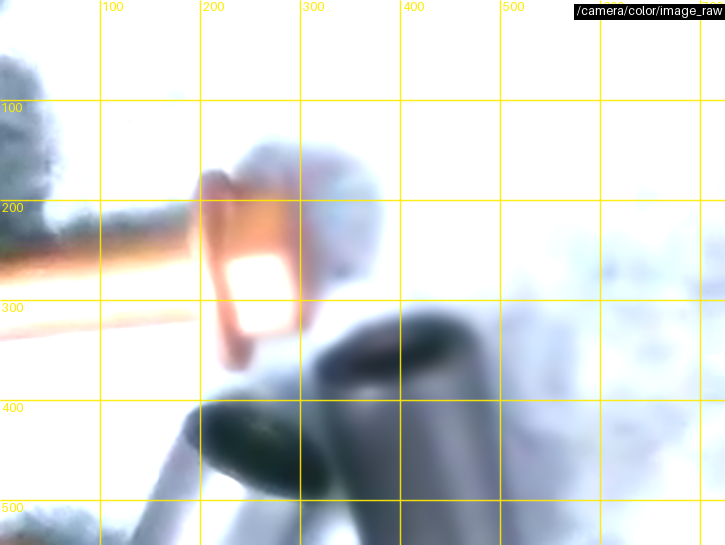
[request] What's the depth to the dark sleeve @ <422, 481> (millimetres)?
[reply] 130 mm
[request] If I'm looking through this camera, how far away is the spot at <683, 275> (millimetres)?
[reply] 140 mm
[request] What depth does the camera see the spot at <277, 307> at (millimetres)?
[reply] 126 mm
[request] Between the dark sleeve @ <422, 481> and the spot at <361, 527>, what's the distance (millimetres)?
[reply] 12 mm
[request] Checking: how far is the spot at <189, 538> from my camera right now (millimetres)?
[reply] 133 mm
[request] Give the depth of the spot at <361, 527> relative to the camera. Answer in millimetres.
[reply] 137 mm
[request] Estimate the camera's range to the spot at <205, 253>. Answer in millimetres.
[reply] 124 mm
